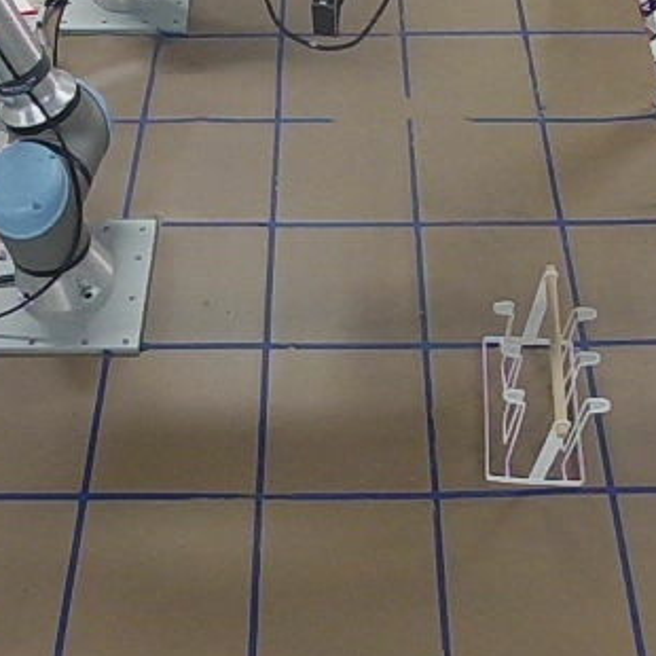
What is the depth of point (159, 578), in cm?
100.7
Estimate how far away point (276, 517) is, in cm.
104.7
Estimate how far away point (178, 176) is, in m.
1.347
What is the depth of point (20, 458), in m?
1.088
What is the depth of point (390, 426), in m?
1.113
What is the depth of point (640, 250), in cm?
126.3
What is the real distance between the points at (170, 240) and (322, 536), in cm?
56.5
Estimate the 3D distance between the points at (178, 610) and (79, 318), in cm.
47.7
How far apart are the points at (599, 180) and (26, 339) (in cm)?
97.6
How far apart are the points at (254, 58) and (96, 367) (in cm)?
72.0
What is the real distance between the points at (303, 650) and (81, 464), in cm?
40.2
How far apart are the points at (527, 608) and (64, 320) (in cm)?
78.3
